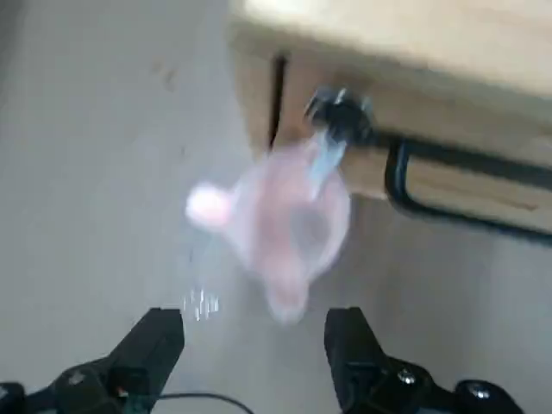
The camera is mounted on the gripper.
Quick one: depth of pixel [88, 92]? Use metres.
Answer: 0.402 m.
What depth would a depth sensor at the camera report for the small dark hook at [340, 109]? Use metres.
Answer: 0.124 m.
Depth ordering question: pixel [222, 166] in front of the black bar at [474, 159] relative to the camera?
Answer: Nope.
